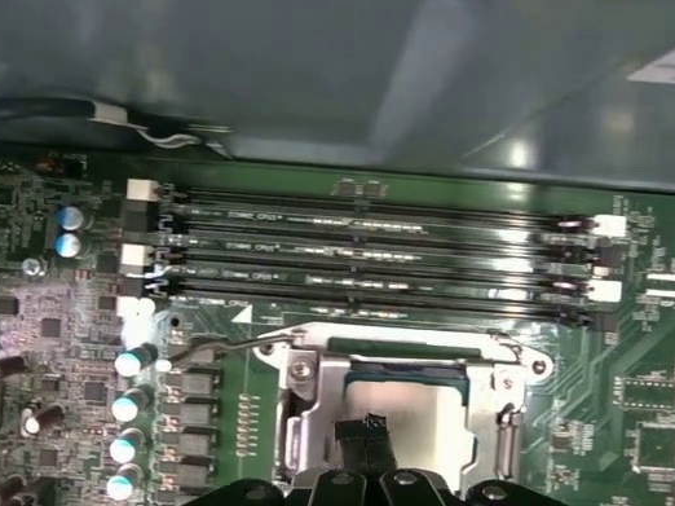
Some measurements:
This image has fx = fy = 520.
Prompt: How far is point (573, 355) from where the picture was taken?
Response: 18.0 cm

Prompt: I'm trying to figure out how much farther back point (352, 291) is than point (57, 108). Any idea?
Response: 5.6 cm

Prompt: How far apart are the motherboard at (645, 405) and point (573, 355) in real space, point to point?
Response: 3.2 cm

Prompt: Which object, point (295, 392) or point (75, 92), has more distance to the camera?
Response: point (295, 392)

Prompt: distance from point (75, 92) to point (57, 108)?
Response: 0.7 cm

